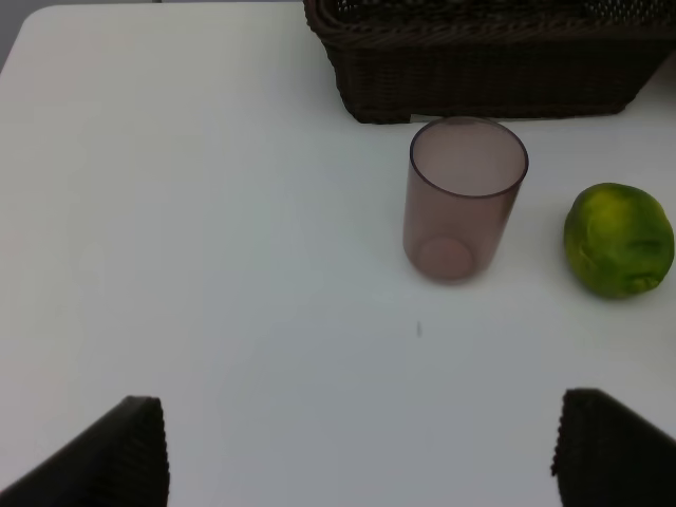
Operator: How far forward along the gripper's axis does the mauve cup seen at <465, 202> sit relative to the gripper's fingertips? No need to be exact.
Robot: around 24 cm
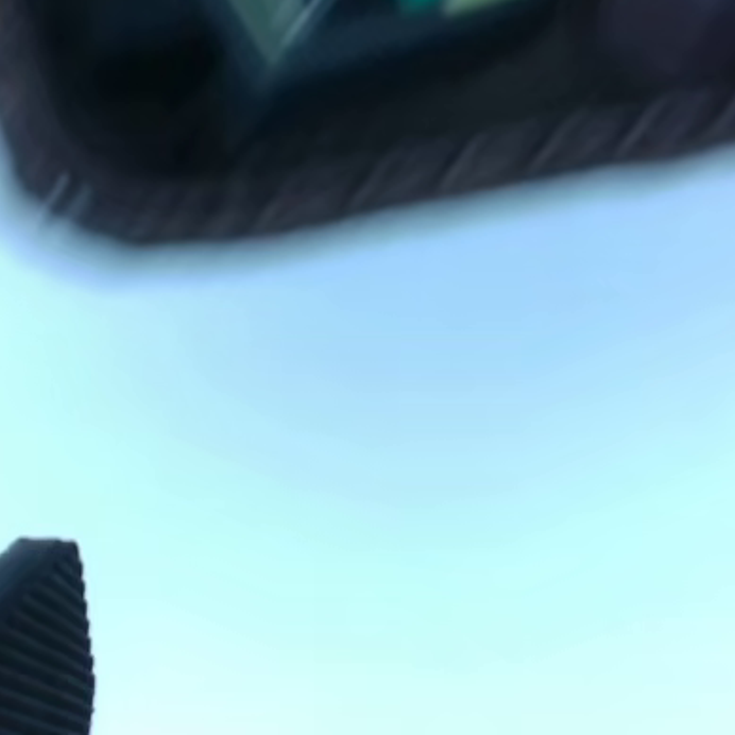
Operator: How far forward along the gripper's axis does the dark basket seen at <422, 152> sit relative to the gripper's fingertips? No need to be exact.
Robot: around 21 cm
